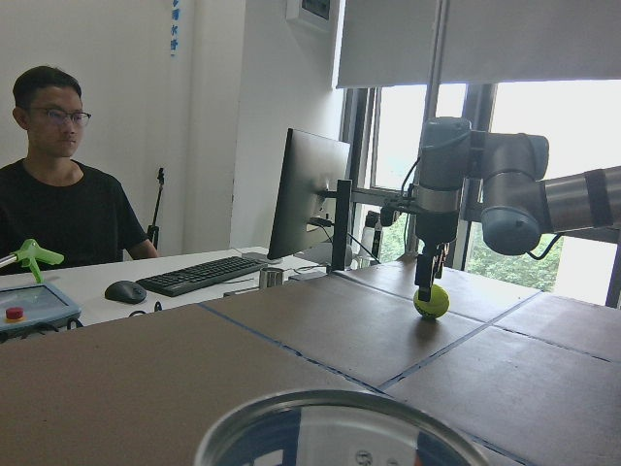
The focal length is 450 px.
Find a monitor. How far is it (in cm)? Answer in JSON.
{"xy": [315, 159], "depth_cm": 121.0}
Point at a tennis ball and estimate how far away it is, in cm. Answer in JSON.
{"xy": [432, 310], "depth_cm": 85.7}
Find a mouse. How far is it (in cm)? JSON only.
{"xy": [128, 291], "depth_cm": 110.5}
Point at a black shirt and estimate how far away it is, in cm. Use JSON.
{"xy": [84, 220], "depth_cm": 146.9}
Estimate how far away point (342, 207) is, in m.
1.282
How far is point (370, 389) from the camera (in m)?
0.581
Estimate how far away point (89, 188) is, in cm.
150.2
